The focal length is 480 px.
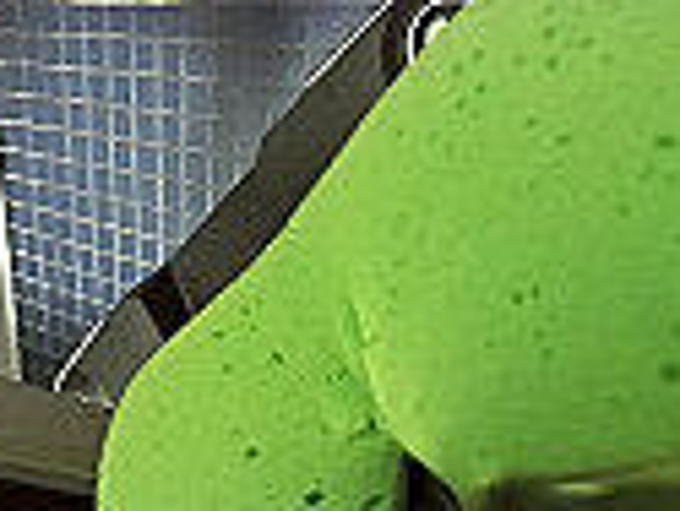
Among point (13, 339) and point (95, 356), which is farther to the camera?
point (13, 339)

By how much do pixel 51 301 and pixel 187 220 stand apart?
43.6 centimetres

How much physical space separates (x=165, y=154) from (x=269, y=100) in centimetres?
21.5

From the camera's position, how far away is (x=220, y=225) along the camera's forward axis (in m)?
0.456

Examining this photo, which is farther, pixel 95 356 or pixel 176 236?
pixel 176 236

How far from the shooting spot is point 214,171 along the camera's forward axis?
725mm

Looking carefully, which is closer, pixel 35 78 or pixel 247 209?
pixel 247 209

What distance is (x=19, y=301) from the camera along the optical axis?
1041 millimetres

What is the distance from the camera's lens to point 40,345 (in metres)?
1.048

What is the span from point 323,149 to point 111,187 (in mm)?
631

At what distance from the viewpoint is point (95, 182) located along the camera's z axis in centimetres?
85.7

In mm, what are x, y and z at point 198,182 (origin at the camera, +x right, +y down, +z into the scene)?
(-217, -113, 746)

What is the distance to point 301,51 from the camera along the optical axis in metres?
0.618

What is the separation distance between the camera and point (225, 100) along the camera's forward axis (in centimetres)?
68.6

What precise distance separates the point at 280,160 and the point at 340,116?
6.1 cm

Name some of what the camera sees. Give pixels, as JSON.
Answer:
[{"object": "bright green sponge", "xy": [573, 258]}]

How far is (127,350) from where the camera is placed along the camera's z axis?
0.477 metres

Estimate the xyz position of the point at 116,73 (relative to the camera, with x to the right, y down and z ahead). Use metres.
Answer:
(-0.353, -0.289, 0.770)
